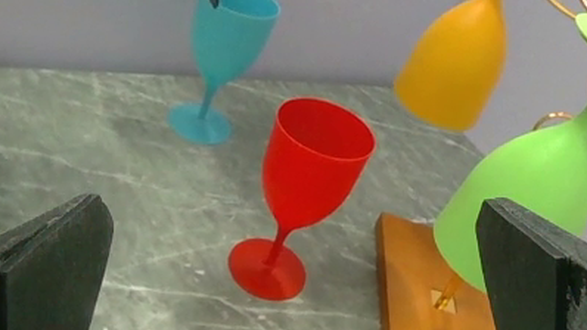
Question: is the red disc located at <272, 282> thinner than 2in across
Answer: No

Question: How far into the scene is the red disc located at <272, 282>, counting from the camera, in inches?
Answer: 22.8in

